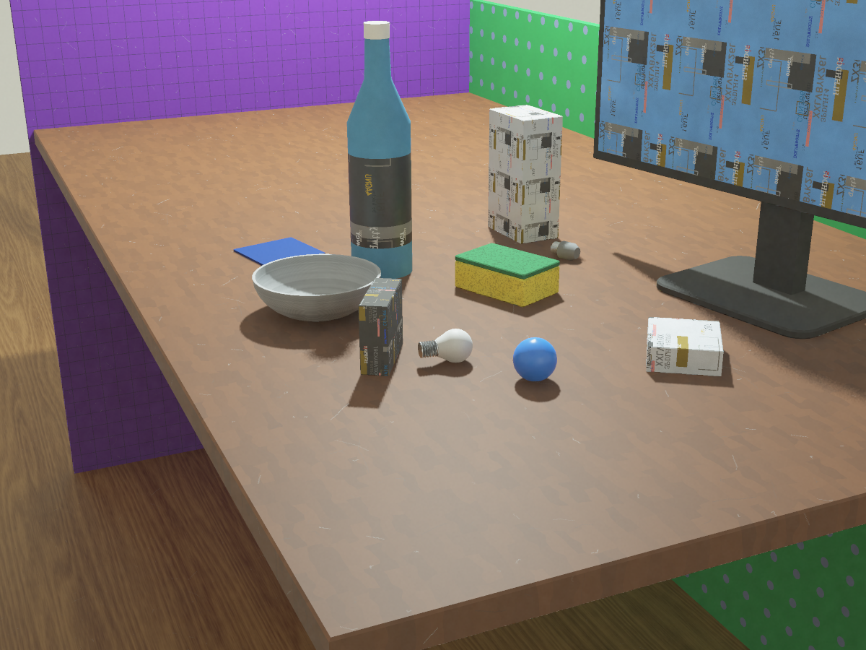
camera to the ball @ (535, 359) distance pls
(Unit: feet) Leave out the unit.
3.6
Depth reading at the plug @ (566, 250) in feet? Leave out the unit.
4.8
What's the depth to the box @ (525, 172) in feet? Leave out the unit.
4.9
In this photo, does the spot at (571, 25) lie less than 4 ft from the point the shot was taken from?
no
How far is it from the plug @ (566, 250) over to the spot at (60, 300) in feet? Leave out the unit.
4.3
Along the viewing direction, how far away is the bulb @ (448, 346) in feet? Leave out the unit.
3.7
